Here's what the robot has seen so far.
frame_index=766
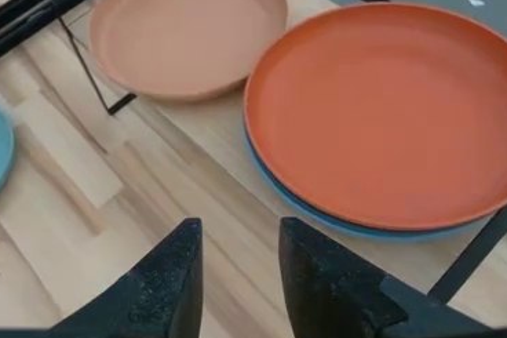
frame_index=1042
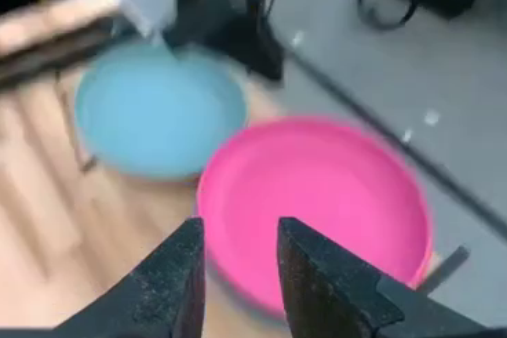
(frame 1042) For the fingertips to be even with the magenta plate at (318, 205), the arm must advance 11.0 inches.
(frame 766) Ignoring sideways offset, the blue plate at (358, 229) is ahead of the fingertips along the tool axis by 5.9 inches.
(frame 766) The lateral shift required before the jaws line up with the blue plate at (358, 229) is 3.4 inches right.
